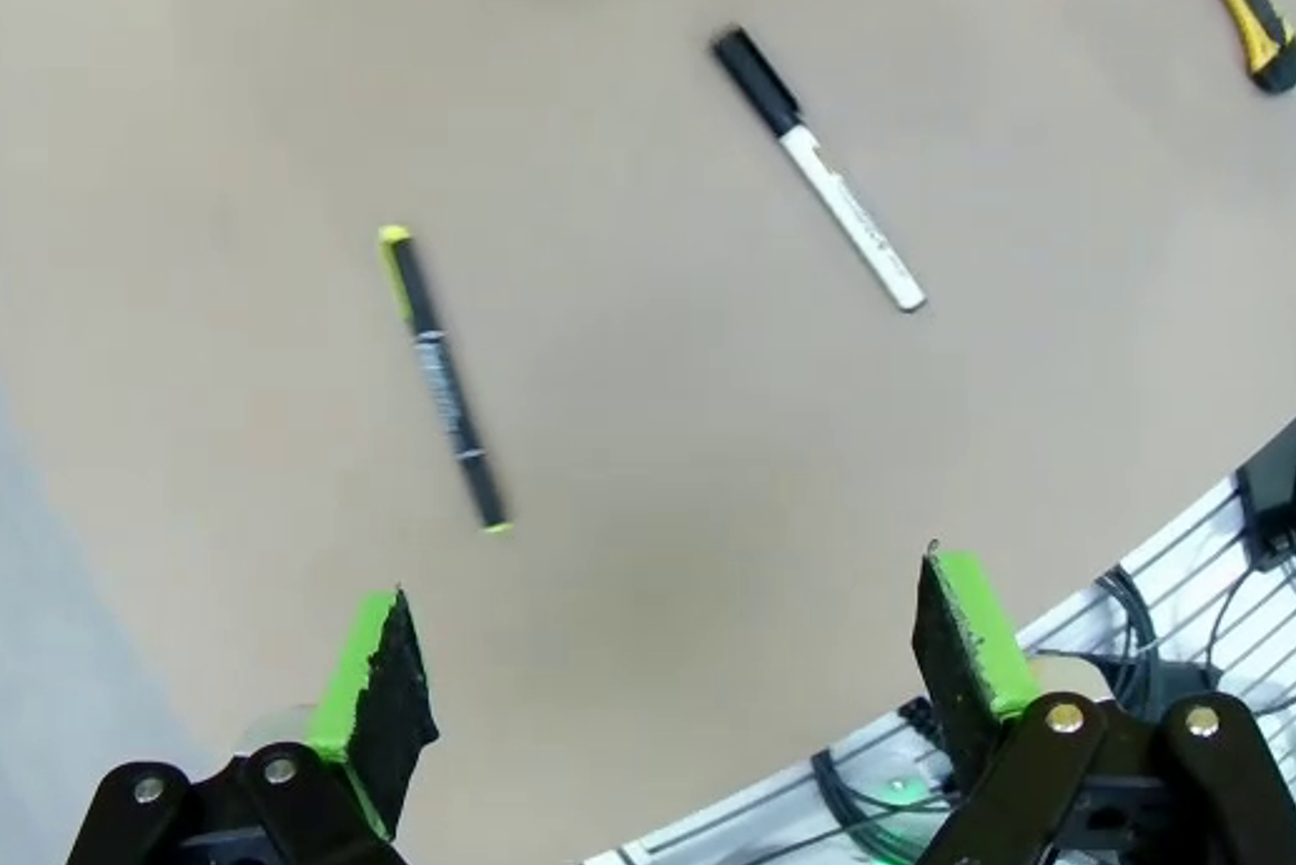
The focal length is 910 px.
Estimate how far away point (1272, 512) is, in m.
0.475
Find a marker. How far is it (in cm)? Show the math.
Location: (735, 46)
Endpoints: (723, 33), (922, 304)
Apparent size = √((922 − 723)² + (304 − 33)²) = 336 px
Physical size ≈ 13.7 cm
Distance = focal length × physical size ÷ apparent size = 910 × 13.7 ÷ 336 = 37.1 cm
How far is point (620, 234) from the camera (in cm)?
36.9
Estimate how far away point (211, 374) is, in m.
0.385
